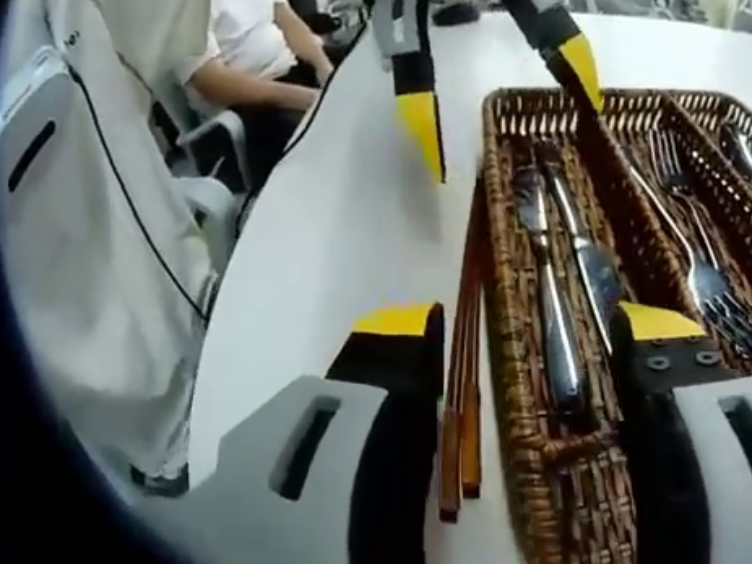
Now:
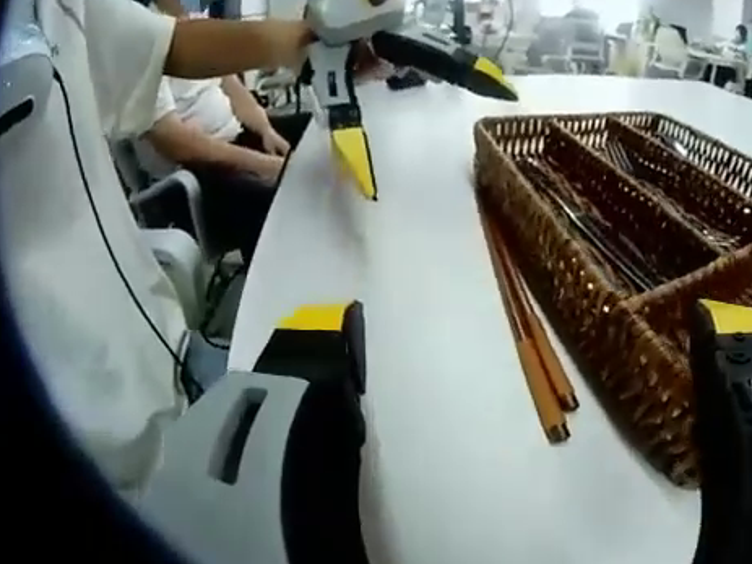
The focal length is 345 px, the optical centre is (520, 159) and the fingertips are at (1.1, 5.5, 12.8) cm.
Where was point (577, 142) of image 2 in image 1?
[609, 136]
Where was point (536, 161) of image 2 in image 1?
[563, 144]
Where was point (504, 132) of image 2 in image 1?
[526, 106]
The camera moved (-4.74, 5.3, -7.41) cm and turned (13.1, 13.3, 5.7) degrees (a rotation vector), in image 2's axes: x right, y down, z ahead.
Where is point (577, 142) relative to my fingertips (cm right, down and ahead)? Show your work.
In image 1: (609, 136)
Lens distortion: small
Corrected for the turn = (609, 136) rotated by (-13.1, -13.3, -5.7) degrees = (528, 210)
Parallax in y = 210 − 142 = 68 px
Pixels from centre = 210 − 159 = 51 px
Depth = (focal length × move down − pixels from centre × move ahead) ÷ parallax = (345 × 5.3 − 51 × (-7.41)) ÷ 68 = (1828.5 − (-377.91)) ÷ 68 = 2206.41 ÷ 68 = 32.4 cm
Right of the camera ≈ 5.5 cm
Down from the camera ≈ -1.7 cm
From the fingertips = (right, down, depth) − fingertips = (5.5, -1.7, 32.4) − (1.1, 5.5, 12.8) = (4.4, -7.2, 19.6) cm
Between the fingers? no
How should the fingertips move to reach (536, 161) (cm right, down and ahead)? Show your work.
In image 1: (563, 144)
Lens distortion: small
Corrected for the turn = (563, 144) rotated by (-13.1, -13.3, -5.7) degrees = (485, 224)
Parallax in y = 224 − 161 = 63 px
Pixels from centre = 224 − 159 = 65 px
Depth = (focal length × move down − pixels from centre × move ahead) ÷ parallax = (345 × 5.3 − 65 × (-7.41)) ÷ 63 = (1828.5 − (-481.65)) ÷ 63 = 2310.15 ÷ 63 = 36.7 cm
Right of the camera = (x − centre x) × depth ÷ focal length = (536 − 520) × 36.7 ÷ 345 = 1.7 cm
Down from the camera = (y − centre y) × depth ÷ focal length = (161 − 159) × 36.7 ÷ 345 = 0.2 cm
From the fingertips = (right, down, depth) − fingertips = (1.7, 0.2, 36.7) − (1.1, 5.5, 12.8) = (0.6, -5.3, 23.9) cm
Between the fingers? no
